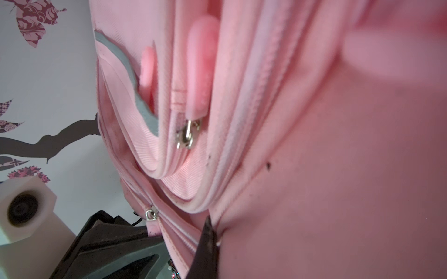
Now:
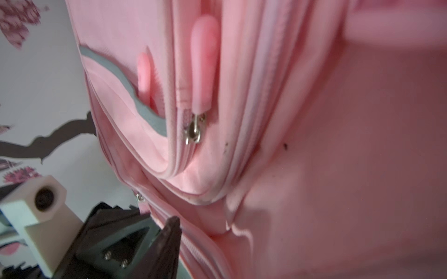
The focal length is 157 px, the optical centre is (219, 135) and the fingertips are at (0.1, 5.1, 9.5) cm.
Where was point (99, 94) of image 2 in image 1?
[107, 80]
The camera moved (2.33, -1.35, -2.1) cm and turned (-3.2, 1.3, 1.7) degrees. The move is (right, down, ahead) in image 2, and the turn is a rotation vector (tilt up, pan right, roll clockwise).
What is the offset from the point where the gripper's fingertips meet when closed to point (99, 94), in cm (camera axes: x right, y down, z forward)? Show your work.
Same point in image 1: (107, 80)
Lens distortion: small
Without the rotation = (107, 80) rotated by (3.2, -1.3, -1.7) degrees = (97, 72)
Shift in y = 72 - 94 = -22 px
Pixels from centre = 72 - 135 = -63 px
Depth = (focal length * move down - pixels from centre * move ahead) / shift = (157 * (-1.35) - (-63) * (-2.1)) / (-22) = (-211.95 - 132.3) / (-22) = -344.25 / (-22) = 15.6 cm
Right of the camera ~ -11.9 cm
Down from the camera ~ -3.8 cm
From the fingertips = (right, down, depth) - fingertips = (-11.9, -3.8, 15.6) - (0.1, 5.1, 9.5) = (-12.0, -8.9, 6.1) cm
Would closing now pinch that exact spot? no
